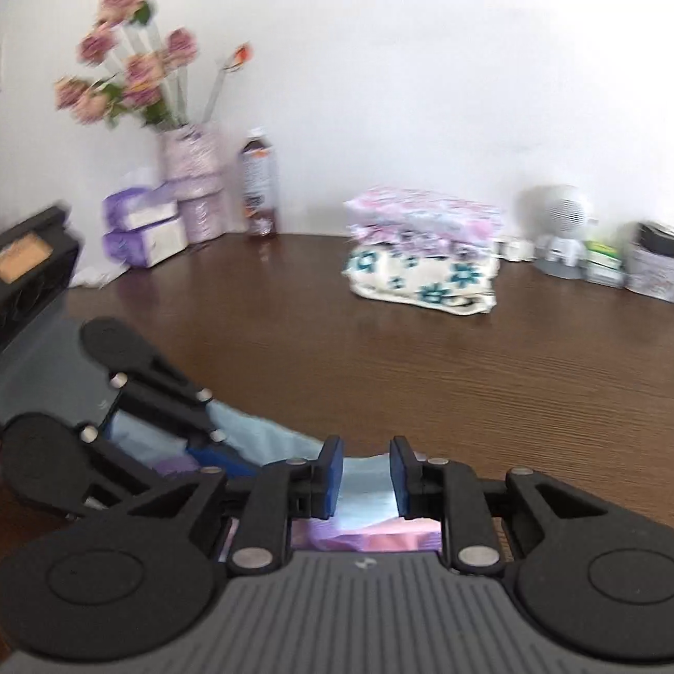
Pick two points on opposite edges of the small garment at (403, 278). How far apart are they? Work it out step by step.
Actual size ≈ 16.9 cm
Endpoints: (343, 273), (491, 286)
Size in pixels = sqrt((491 - 343)^2 + (286 - 273)^2) = 149 px
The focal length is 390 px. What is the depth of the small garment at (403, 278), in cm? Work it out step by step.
Distance from the camera = focal length * actual size / size in pixels = 390 * 16.9 / 149 = 44.2 cm
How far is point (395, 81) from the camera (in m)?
0.518
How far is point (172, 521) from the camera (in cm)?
6.4
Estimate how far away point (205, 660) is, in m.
0.031
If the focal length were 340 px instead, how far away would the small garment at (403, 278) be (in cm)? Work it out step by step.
Distance from the camera = focal length * actual size / size in pixels = 340 * 16.9 / 149 = 38.6 cm
